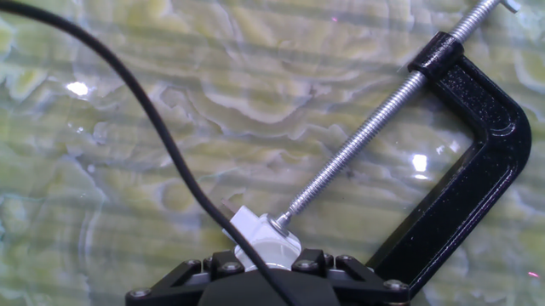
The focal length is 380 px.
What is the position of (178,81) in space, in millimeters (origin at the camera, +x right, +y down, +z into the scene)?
(-85, -61, 340)

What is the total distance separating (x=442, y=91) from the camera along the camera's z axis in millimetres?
322

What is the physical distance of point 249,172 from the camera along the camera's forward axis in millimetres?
340

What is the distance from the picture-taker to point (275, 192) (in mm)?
340

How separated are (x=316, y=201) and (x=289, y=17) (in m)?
0.164

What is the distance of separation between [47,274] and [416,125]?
35.0cm

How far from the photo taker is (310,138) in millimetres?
339

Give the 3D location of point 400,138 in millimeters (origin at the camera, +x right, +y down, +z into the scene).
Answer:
(111, -9, 339)

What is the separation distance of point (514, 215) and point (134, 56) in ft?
1.188

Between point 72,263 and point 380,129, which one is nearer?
point 380,129

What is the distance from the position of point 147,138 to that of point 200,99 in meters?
0.058

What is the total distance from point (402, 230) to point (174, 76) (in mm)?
238

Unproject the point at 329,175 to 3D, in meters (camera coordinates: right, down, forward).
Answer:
(0.045, 0.021, 0.314)

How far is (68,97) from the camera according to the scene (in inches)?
13.38

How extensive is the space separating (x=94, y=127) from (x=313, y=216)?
0.683ft

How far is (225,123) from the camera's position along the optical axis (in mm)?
340

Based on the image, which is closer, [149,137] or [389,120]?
[389,120]

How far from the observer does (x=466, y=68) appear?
0.321 meters

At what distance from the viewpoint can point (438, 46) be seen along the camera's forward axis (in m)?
0.314

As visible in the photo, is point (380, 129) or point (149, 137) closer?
point (380, 129)

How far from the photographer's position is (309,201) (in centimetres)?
31.6
